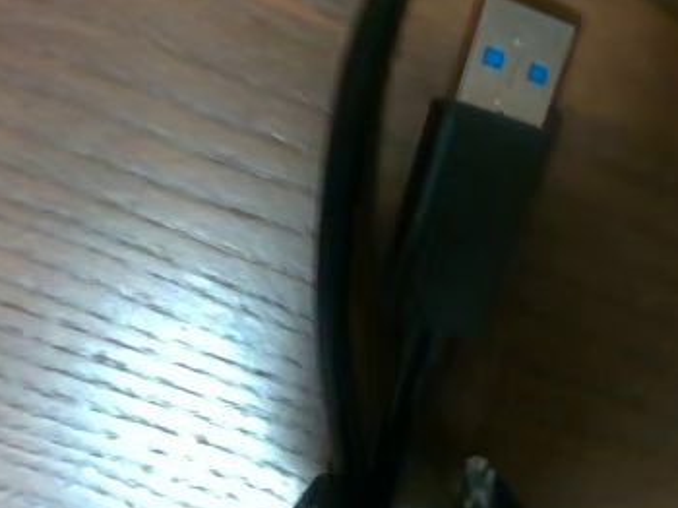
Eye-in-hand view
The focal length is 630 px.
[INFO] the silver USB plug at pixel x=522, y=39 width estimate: 1 cm
